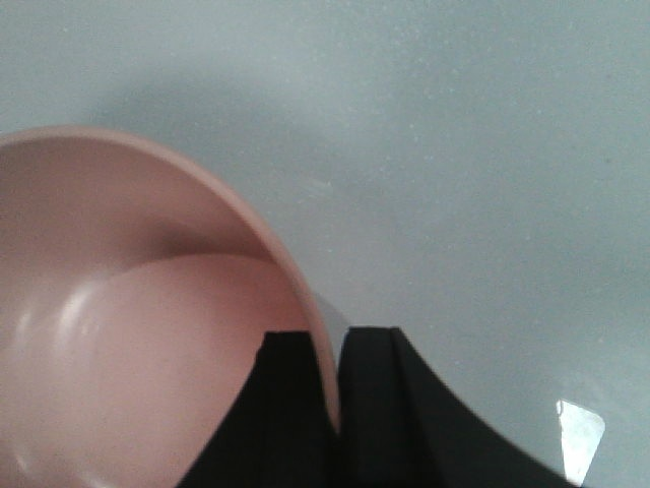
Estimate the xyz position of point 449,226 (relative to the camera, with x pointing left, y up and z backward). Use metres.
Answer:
(-0.040, 0.002, -0.156)

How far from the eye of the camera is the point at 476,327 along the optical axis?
0.506 ft

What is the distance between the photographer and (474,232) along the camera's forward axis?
15.4 centimetres

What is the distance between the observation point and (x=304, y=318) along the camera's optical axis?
0.151 meters

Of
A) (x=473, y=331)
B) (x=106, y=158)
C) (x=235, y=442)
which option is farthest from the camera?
(x=473, y=331)

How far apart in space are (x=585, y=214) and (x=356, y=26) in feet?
0.306

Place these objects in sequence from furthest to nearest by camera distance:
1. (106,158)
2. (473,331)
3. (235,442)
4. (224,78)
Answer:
1. (224,78)
2. (473,331)
3. (106,158)
4. (235,442)

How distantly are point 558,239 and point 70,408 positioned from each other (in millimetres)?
157

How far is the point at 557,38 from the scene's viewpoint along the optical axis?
152 millimetres

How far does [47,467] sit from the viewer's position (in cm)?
14.9

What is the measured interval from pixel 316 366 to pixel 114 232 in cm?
8.4

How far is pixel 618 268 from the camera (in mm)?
146

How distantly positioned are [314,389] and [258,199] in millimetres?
96

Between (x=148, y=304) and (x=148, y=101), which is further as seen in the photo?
(x=148, y=101)

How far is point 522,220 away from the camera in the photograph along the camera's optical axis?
15.2 centimetres

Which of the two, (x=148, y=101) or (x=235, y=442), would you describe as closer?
(x=235, y=442)

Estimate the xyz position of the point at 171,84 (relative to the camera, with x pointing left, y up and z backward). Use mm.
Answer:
(56, 55, -187)

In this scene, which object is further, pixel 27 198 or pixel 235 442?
pixel 27 198

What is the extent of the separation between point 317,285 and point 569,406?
8.4 centimetres

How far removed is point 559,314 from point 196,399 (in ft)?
0.372

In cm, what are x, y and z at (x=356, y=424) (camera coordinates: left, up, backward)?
(-0.6, -3.1, -8.0)

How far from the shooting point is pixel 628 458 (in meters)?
0.146

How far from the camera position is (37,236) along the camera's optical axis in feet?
0.470
